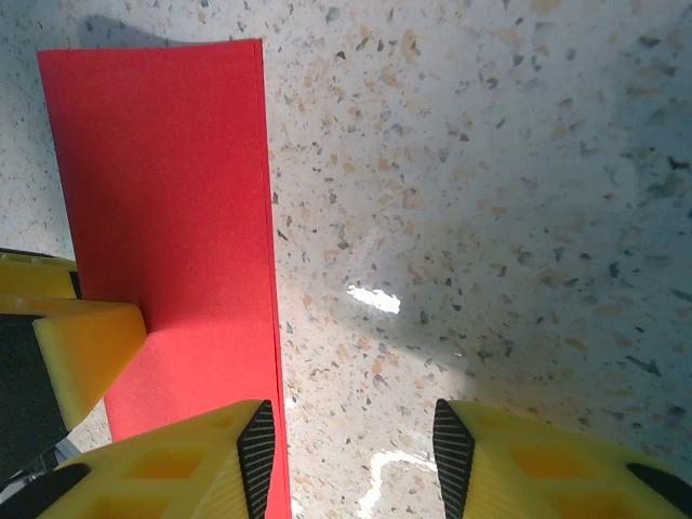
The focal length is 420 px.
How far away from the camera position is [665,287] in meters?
0.07

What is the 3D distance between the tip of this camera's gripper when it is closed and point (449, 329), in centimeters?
2.9

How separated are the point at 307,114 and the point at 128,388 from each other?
142mm

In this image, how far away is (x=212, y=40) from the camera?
0.11 m

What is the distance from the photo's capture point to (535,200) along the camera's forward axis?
0.07 meters

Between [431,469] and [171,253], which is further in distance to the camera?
[171,253]

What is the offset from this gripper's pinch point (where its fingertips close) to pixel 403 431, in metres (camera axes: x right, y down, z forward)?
(0.013, 0.010, 0.018)

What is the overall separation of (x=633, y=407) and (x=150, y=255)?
14.1 centimetres

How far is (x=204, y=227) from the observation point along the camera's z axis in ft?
0.43

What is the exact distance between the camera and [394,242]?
9.6 cm

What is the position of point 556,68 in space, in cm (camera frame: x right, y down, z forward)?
(3.4, -3.1, 6.7)

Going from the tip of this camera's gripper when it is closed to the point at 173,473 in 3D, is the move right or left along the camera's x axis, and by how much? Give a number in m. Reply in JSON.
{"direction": "left", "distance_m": 0.031}

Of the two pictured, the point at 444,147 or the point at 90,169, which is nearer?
the point at 444,147

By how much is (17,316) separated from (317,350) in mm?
81

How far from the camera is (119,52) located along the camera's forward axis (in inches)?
5.01

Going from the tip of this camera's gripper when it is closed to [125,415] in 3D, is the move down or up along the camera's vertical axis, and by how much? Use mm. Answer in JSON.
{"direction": "down", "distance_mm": 31}

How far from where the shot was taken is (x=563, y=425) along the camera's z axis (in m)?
0.08

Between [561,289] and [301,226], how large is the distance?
63 millimetres

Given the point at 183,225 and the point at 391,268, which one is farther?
the point at 183,225

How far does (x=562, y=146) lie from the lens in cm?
7.0

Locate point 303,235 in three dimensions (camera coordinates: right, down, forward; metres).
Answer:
(-0.012, -0.008, 0.112)

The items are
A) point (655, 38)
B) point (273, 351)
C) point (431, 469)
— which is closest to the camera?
point (655, 38)

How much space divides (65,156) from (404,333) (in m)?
0.14

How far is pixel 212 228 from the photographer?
129mm

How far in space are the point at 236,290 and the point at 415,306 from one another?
61mm

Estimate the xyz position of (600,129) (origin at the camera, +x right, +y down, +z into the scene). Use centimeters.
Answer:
(4.0, -2.1, 6.6)

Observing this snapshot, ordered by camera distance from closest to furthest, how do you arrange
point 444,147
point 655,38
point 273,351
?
point 655,38 < point 444,147 < point 273,351
